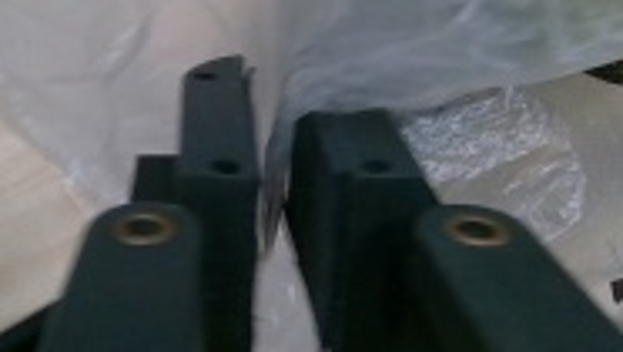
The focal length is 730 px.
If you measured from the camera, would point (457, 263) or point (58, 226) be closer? point (457, 263)
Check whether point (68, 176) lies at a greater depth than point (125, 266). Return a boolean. true
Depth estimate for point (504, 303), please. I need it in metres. 0.066
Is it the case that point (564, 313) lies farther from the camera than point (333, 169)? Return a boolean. false
